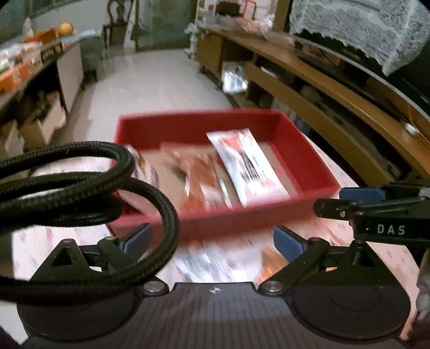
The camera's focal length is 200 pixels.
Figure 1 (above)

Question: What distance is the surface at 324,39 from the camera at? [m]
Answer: Somewhere near 0.545 meters.

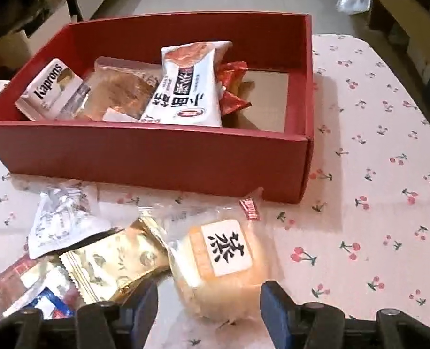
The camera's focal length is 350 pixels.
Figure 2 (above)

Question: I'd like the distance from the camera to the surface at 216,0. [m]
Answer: It's roughly 1.274 meters from the lens.

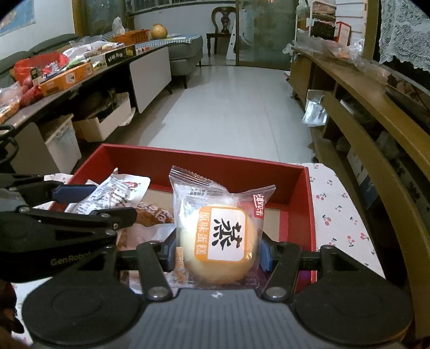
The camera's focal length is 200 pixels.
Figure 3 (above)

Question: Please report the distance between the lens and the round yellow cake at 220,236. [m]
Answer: Somewhere near 0.111 meters.

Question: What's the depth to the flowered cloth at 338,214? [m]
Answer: Depth: 0.251 meters.

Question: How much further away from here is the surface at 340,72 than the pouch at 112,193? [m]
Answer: Close to 0.319 meters.

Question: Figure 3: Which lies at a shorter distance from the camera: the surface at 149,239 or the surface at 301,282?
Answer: Should be the surface at 301,282.

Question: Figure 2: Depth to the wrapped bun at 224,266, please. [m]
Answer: Maybe 0.191 meters.

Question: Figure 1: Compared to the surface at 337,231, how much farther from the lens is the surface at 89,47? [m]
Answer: 0.679 meters, approximately.

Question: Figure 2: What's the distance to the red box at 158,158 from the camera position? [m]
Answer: Roughly 0.247 meters from the viewpoint.

